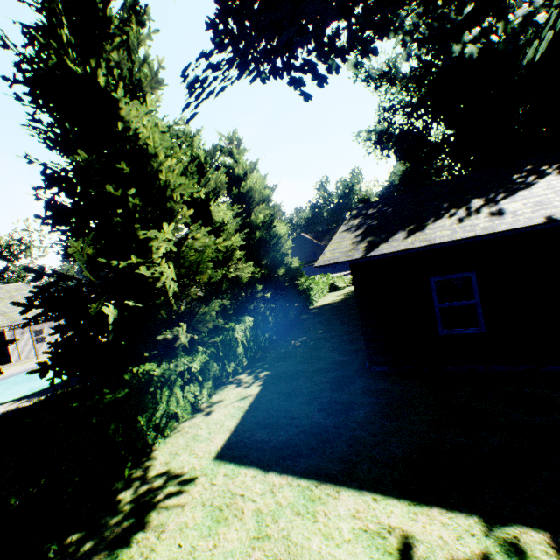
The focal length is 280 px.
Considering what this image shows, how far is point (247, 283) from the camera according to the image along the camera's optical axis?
14430 mm

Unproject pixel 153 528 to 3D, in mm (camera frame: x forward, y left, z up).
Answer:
(4555, 2057, -4035)

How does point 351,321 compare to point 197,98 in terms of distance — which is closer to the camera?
point 197,98

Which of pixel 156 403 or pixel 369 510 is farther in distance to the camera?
pixel 156 403

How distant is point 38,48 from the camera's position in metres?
9.70

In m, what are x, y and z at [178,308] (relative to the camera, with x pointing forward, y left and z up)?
(9.76, 3.52, -0.99)

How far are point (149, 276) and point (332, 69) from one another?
7956mm

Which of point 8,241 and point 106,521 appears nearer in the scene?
point 106,521

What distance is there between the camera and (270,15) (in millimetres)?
5195

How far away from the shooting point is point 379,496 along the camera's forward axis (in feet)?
14.1

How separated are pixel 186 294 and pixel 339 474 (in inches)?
262

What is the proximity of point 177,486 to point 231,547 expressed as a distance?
1.96 m

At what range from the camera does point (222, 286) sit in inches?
424

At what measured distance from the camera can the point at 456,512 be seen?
12.5ft

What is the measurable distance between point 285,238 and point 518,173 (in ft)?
53.4

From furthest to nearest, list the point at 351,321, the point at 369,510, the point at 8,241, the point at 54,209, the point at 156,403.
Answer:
the point at 8,241, the point at 351,321, the point at 54,209, the point at 156,403, the point at 369,510

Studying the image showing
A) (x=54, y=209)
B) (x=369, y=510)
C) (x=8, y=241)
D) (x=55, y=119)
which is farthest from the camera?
(x=8, y=241)

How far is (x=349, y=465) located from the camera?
506 centimetres

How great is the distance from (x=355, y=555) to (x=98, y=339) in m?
8.51

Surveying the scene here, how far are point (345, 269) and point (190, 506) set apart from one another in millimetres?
62218

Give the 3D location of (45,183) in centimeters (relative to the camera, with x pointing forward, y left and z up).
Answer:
(963, 808, 333)

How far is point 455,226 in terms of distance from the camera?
672cm

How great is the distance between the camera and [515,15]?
5219 mm
